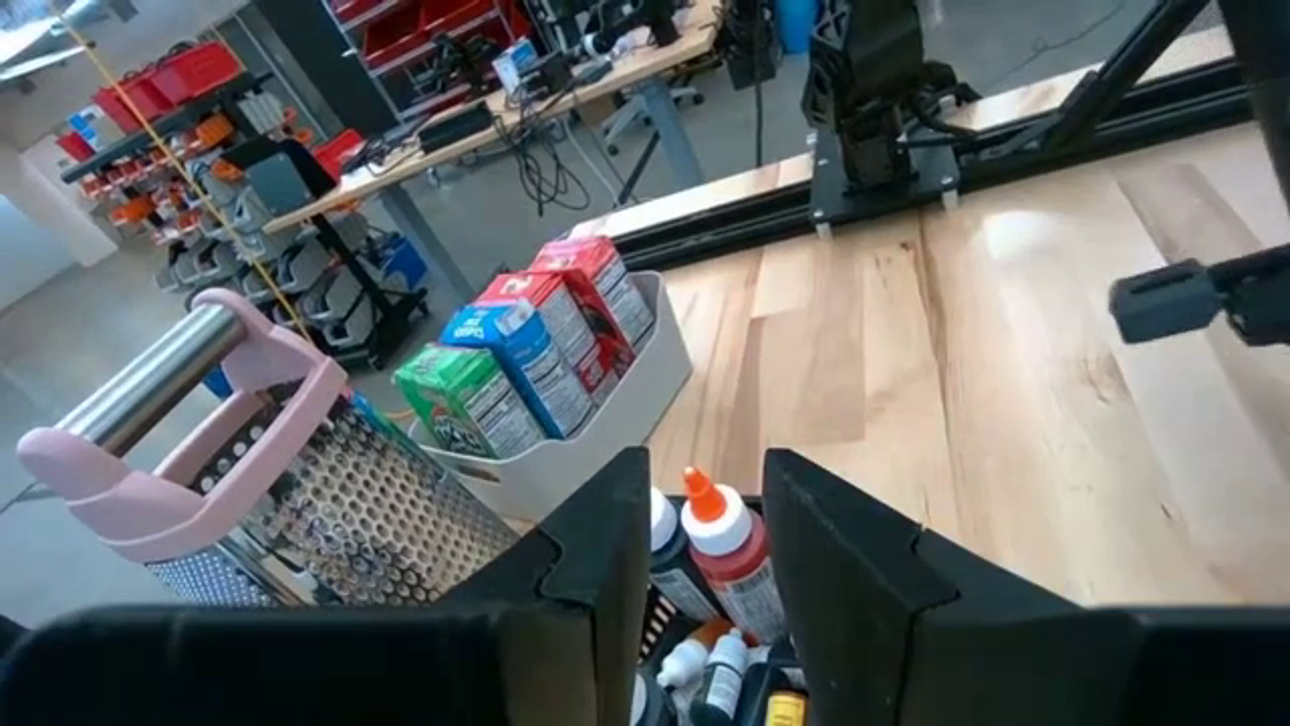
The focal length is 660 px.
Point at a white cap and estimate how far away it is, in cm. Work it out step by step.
Location: (718, 537)
Edge pixels: (691, 537), (745, 506)
Size in pixels = √((745 - 691)² + (537 - 506)²) = 62 px
True size ≈ 2.6 cm
Depth = focal length · true size / size in pixels = 660 · 2.6 / 62 = 27.7 cm
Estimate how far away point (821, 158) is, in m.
0.667
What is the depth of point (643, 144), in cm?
366.0
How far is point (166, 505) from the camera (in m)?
0.262
